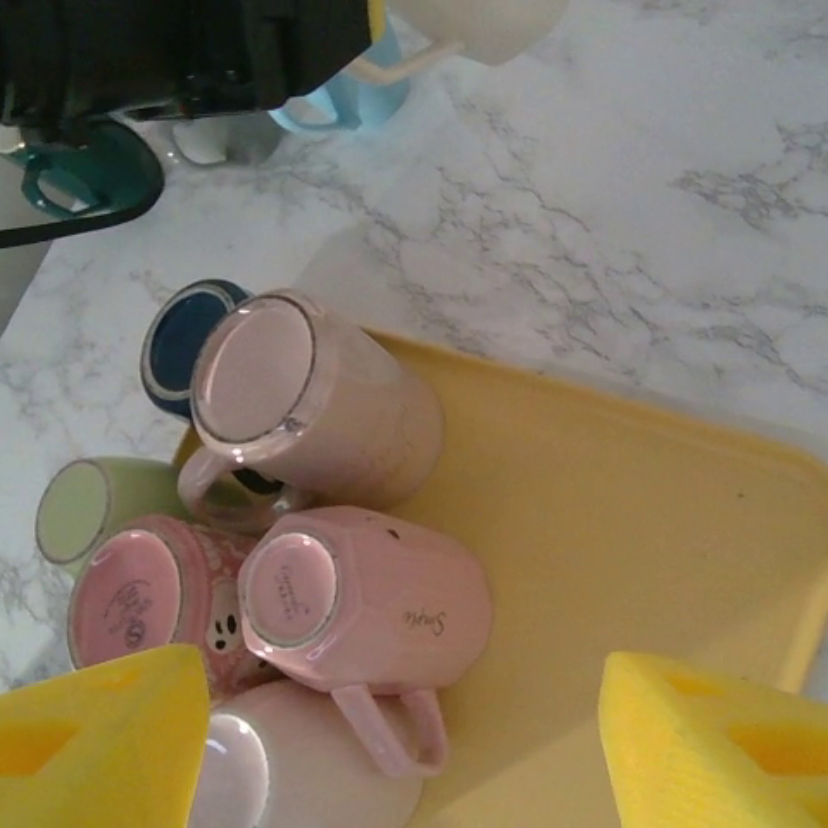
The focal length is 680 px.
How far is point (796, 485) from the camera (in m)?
0.29
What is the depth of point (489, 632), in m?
0.33
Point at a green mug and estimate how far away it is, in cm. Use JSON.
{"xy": [90, 509], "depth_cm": 34.9}
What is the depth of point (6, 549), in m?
0.54
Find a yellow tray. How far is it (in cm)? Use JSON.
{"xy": [677, 518], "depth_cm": 31.1}
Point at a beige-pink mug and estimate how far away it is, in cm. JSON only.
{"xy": [306, 406], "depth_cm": 28.8}
